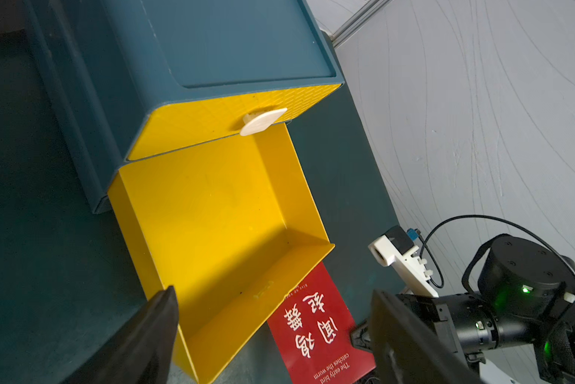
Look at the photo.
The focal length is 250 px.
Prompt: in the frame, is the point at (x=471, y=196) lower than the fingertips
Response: nope

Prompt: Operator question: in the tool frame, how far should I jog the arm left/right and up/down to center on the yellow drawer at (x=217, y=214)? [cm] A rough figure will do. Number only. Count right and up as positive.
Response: [-6, -8]

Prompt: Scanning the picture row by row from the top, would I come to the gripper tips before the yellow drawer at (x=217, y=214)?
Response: nope

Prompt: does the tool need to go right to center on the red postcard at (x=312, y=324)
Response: yep

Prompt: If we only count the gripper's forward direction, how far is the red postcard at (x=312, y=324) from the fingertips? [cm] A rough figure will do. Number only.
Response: 13

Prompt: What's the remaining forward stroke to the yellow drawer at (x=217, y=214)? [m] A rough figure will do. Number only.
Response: 0.16

